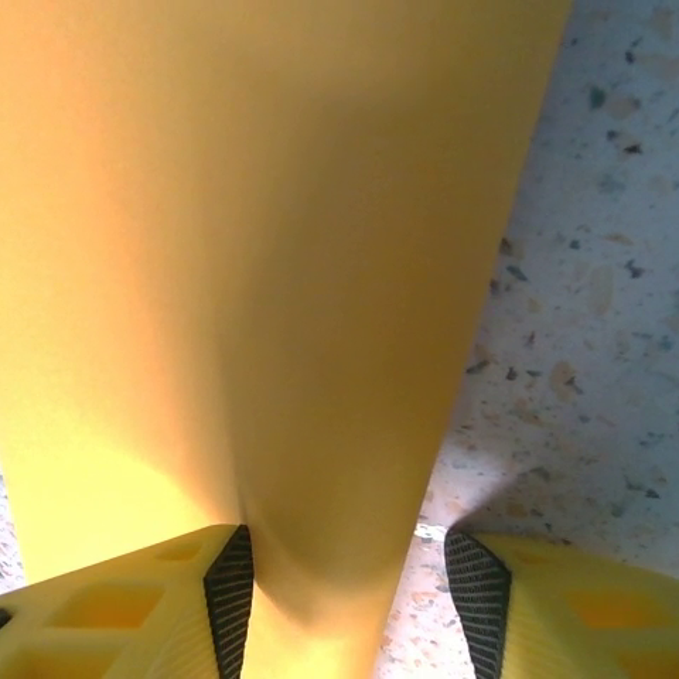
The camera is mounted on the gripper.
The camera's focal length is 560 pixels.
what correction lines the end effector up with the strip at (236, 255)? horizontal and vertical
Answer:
left: 0.017 m / up: 0.050 m
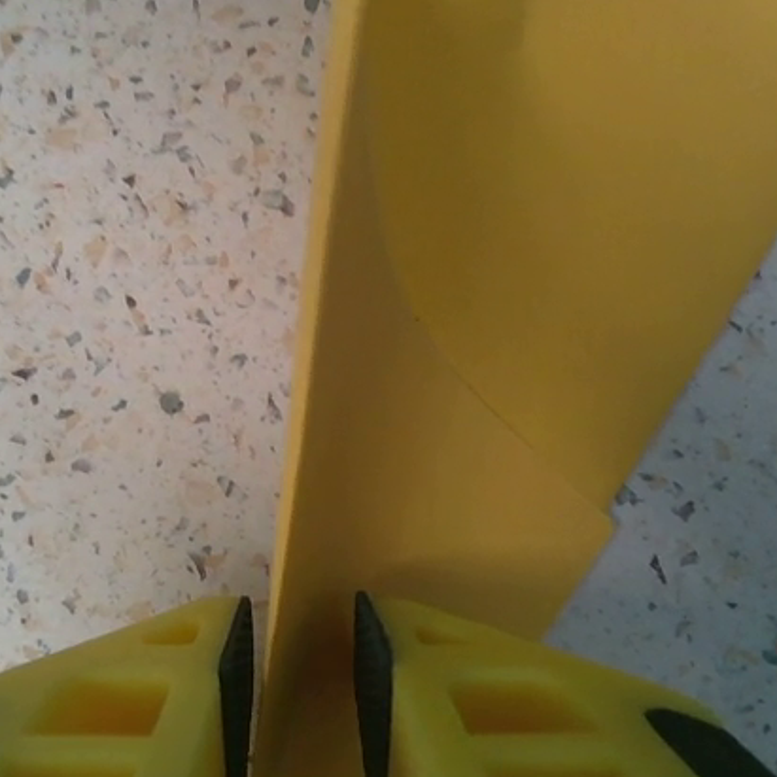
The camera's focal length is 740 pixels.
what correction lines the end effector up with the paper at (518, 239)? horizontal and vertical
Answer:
right: 0.035 m / up: 0.036 m
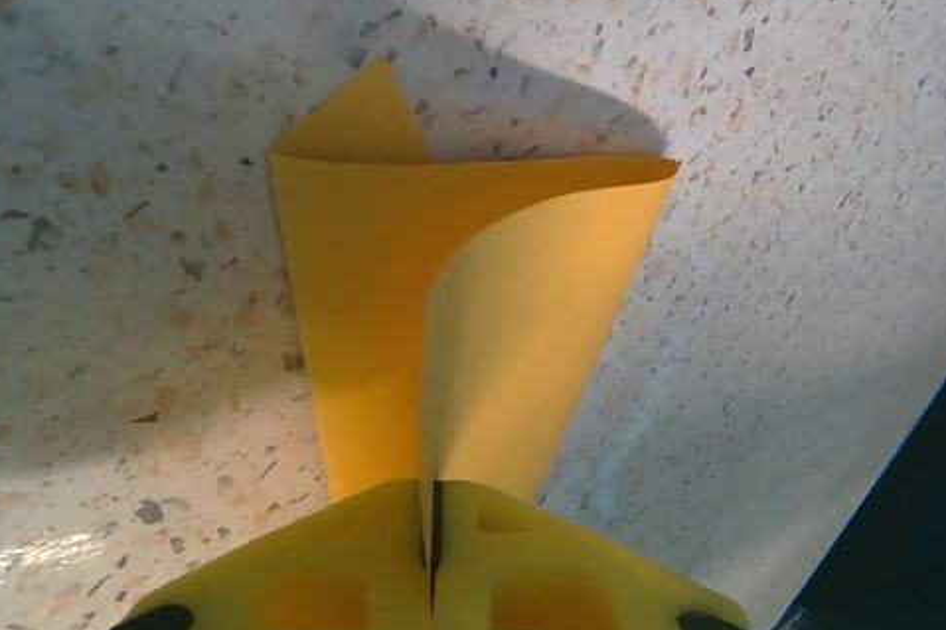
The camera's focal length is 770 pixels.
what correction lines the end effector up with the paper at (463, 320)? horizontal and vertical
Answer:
right: 0.004 m / up: 0.010 m
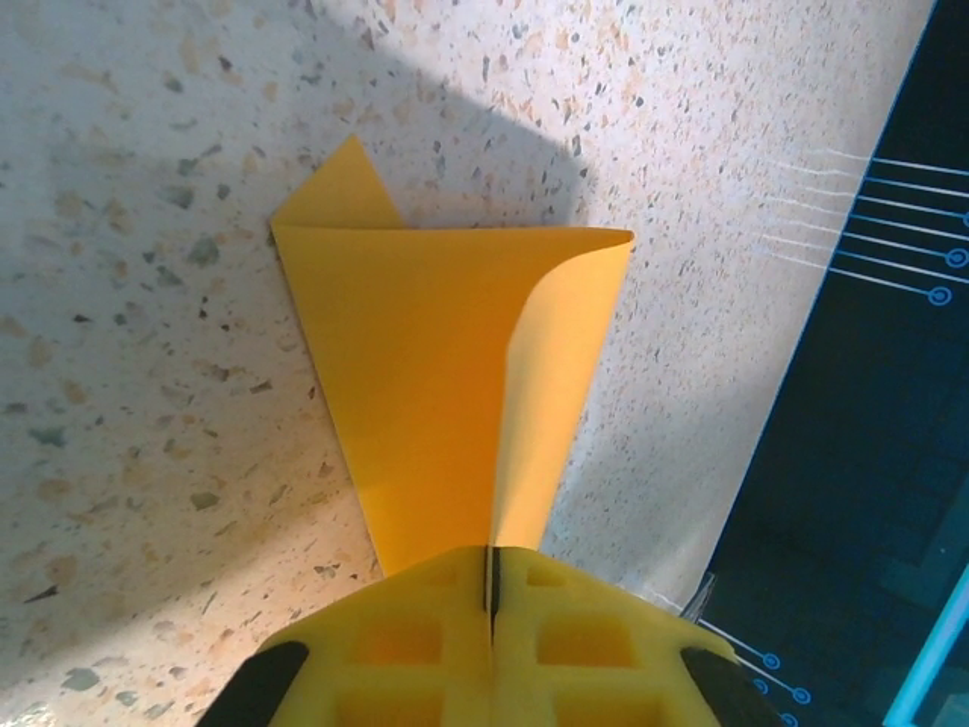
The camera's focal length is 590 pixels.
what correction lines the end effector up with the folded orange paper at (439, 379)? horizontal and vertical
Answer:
left: 0.009 m / up: 0.027 m
